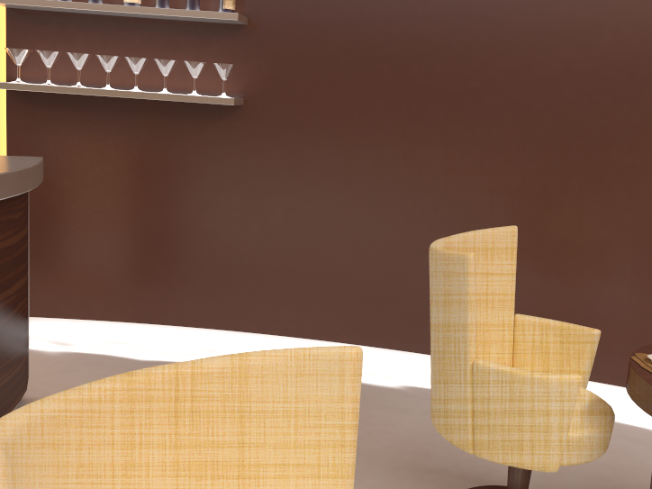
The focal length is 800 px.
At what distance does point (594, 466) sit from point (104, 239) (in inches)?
110

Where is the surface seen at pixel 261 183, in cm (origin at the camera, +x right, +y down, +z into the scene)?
(-35, -34, 439)

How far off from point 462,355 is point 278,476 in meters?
1.19

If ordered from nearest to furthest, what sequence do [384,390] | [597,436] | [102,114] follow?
1. [597,436]
2. [384,390]
3. [102,114]

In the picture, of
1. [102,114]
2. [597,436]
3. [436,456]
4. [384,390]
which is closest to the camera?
[597,436]

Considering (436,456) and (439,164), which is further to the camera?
(439,164)

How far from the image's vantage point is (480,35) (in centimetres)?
403

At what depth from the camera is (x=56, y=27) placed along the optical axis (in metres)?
4.27

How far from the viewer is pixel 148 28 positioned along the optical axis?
4280 mm

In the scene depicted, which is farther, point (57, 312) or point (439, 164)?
point (57, 312)

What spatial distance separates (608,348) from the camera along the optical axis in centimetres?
407

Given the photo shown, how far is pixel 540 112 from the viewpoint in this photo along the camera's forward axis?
3999mm

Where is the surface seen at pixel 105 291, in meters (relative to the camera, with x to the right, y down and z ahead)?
(-1.25, 0.27, 4.55)

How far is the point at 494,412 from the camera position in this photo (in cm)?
251

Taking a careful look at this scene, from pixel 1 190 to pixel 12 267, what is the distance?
0.40 meters

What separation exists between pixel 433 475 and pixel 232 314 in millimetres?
1741

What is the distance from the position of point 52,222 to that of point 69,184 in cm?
24

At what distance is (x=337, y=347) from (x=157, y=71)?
126 inches

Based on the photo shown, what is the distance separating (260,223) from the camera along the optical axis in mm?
4429

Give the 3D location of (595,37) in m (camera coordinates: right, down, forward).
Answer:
(1.31, -1.01, 3.86)

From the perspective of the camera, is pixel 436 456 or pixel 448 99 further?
pixel 448 99

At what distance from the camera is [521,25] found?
13.0 feet

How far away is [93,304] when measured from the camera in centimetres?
457
